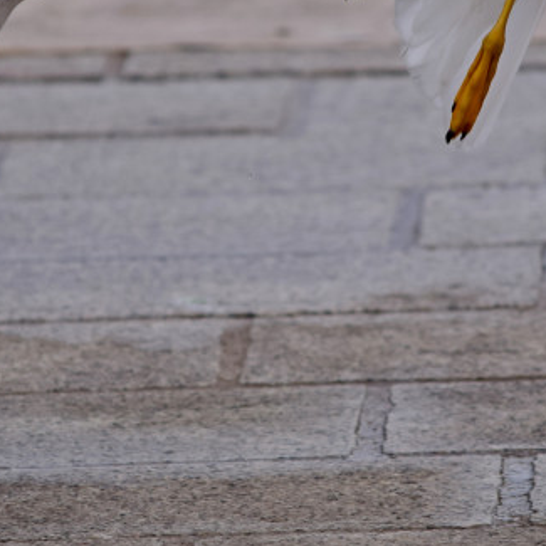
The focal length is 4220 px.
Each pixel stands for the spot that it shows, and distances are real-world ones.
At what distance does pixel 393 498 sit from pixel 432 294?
2249 millimetres

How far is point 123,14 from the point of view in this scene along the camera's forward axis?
14800 millimetres

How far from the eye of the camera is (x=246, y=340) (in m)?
9.63

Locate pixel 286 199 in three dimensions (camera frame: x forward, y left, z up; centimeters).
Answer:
(1147, -4, 20)

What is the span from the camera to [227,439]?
855cm

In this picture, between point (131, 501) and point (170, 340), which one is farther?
point (170, 340)

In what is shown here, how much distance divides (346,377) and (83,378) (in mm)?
585

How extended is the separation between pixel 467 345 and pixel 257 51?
444 cm

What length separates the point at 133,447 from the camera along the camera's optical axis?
8.51 metres

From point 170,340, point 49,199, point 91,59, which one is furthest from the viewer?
point 91,59

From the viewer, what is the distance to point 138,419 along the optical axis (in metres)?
8.81

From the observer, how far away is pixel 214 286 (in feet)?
33.8

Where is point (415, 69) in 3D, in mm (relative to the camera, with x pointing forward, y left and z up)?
(9931, -337, 479)

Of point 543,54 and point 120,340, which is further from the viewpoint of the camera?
point 543,54

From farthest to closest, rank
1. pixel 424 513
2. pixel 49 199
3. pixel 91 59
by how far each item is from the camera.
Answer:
pixel 91 59 → pixel 49 199 → pixel 424 513

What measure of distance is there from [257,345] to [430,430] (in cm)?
110

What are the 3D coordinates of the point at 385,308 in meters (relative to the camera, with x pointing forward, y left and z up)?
(9.96, -0.27, -0.08)

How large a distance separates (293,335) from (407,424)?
107 cm

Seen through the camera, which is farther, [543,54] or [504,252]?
[543,54]

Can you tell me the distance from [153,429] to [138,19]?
6.09 m

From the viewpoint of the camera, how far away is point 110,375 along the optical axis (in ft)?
30.5

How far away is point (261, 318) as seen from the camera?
32.4ft

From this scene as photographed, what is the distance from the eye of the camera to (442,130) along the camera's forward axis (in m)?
12.4
